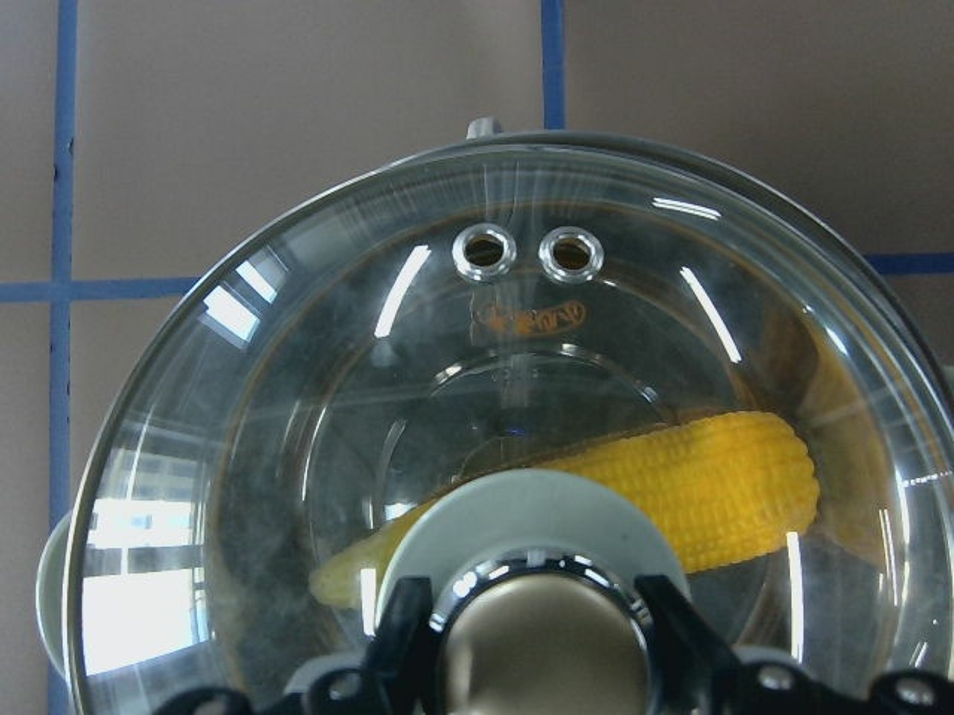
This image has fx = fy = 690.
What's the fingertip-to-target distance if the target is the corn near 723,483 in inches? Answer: Roughly 3.9 inches
